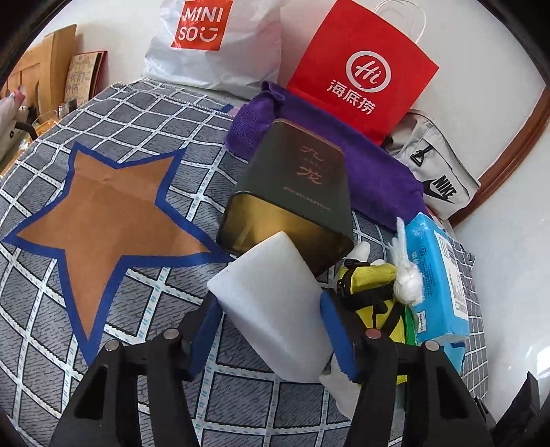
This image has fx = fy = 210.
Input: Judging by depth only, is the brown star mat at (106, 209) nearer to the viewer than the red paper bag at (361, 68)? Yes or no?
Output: yes
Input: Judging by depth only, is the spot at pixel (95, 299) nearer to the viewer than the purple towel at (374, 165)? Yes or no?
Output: yes
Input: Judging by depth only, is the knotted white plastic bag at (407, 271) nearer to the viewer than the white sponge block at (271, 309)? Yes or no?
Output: no
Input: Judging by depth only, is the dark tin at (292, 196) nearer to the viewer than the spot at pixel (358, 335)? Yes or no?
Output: no
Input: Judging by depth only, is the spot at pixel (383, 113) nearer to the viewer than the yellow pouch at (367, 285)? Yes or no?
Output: no
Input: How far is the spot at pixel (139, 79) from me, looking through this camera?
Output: Somewhere near 240 mm.
